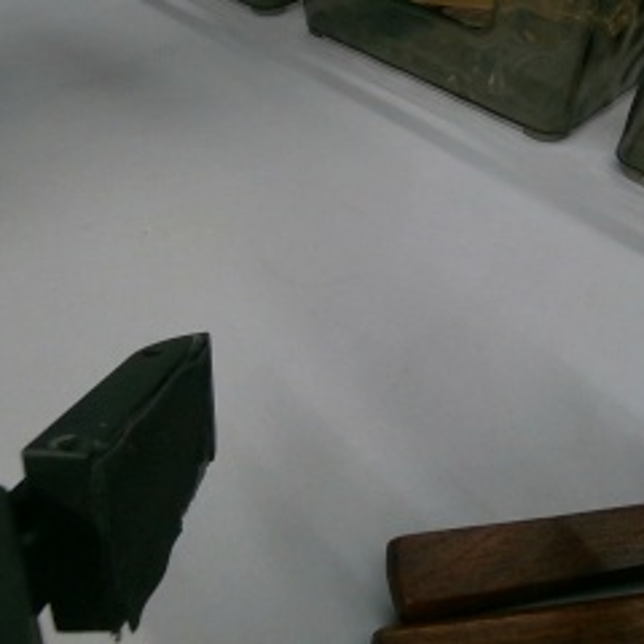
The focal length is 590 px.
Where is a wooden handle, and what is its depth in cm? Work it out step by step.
Pixel: (465, 570)
Opposite edges: (548, 520), (557, 594)
Size in pixels = sqrt((557 - 548)**2 + (594 - 520)**2) = 75 px
Physical size ~ 1.4 cm
Distance from the camera = focal length * physical size / size in pixels = 590 * 1.4 / 75 = 11.0 cm
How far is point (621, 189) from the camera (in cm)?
20.3
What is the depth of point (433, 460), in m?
0.140
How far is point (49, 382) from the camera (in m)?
0.159
